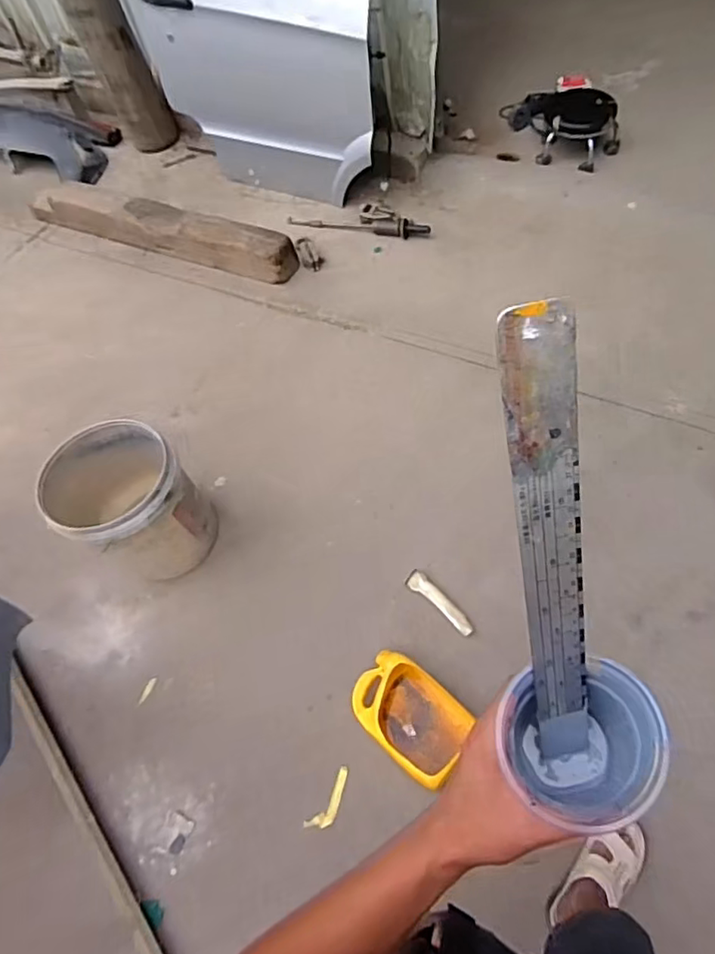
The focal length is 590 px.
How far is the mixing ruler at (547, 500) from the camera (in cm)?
31.0
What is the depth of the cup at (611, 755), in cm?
36.0
